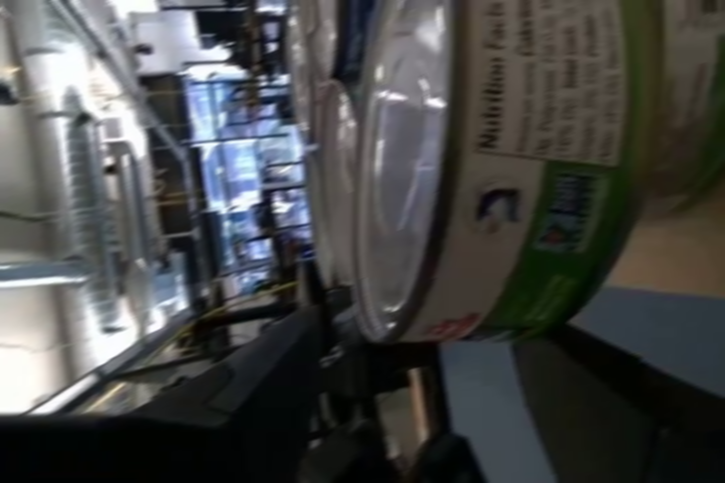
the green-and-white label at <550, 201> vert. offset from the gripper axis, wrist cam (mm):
up: 37
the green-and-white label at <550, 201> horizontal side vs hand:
right
